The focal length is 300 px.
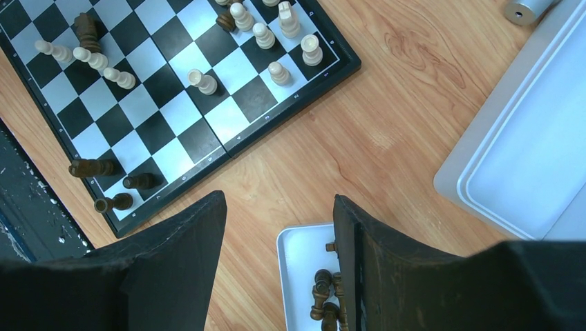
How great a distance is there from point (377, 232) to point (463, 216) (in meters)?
0.207

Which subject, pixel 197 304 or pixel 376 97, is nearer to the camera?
pixel 197 304

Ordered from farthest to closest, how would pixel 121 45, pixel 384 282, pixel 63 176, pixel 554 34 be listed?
pixel 63 176, pixel 121 45, pixel 554 34, pixel 384 282

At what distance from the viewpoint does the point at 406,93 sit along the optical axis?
0.261 meters

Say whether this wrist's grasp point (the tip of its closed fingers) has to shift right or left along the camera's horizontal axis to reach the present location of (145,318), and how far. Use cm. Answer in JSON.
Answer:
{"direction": "left", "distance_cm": 2.8}

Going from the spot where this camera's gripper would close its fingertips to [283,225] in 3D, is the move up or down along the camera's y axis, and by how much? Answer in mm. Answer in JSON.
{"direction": "down", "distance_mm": 40}

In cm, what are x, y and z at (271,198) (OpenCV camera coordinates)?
(-1.7, 3.3, 28.0)

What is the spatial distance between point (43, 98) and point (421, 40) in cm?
37.2

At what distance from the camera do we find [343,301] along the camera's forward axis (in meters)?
0.260

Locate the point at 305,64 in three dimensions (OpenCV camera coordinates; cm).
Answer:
(1.3, -8.7, 25.8)

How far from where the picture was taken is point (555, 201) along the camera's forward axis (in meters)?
0.243

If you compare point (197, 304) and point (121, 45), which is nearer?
point (197, 304)

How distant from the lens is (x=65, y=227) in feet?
1.038

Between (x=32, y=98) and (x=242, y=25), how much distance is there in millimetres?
234

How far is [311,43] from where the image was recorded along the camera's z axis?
0.226 metres

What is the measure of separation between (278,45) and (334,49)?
0.049 meters

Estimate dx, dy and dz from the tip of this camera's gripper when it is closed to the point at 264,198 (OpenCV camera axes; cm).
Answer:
(-1.8, 1.5, 13.2)

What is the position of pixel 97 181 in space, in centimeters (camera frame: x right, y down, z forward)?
(-18.9, 1.8, 29.0)

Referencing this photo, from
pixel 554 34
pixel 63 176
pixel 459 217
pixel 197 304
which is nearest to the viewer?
pixel 197 304

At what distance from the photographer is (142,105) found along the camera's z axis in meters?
0.282

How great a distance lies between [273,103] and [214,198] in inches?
5.85

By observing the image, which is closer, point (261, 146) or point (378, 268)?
point (378, 268)

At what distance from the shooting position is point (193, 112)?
274mm

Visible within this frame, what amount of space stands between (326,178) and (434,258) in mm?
209

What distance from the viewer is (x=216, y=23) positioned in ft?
0.886

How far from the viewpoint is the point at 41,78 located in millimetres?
300

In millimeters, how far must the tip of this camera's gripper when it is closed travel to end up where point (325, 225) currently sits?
132
